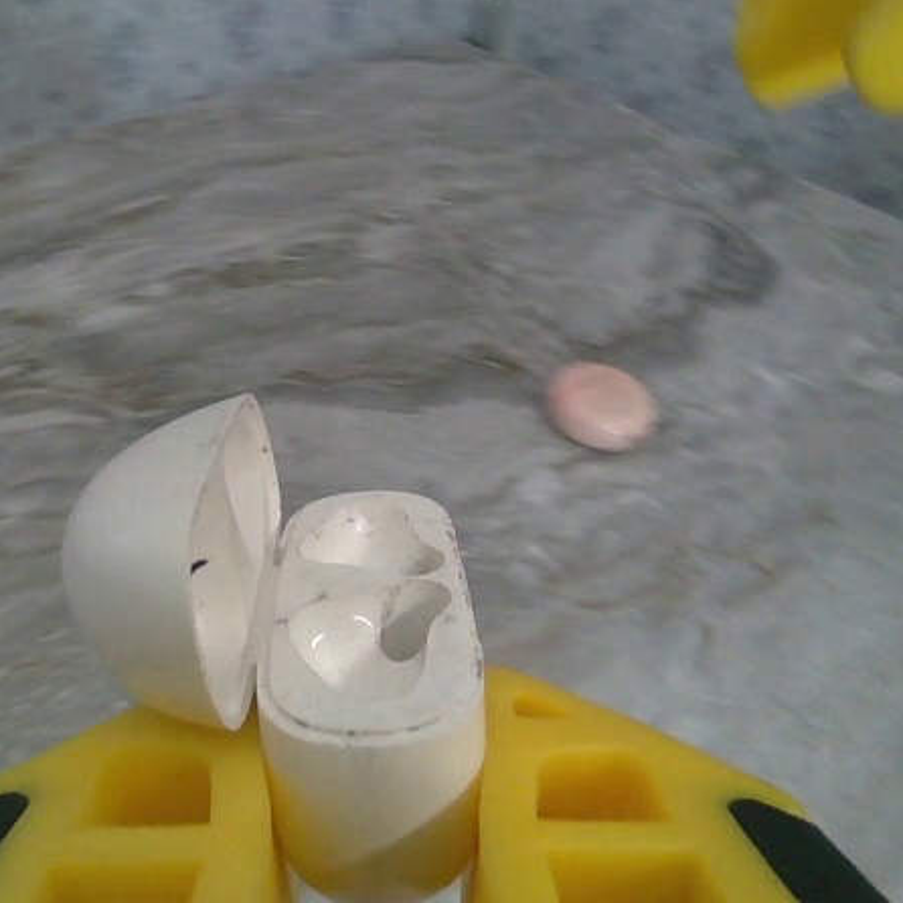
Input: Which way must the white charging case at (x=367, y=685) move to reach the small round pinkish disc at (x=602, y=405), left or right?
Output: Right.
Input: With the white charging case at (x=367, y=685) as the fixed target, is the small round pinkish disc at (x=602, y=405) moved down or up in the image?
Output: Down.
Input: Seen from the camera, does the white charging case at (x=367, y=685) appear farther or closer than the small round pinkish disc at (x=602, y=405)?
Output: Closer.
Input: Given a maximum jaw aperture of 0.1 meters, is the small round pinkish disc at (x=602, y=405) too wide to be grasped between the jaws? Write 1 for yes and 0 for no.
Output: 0
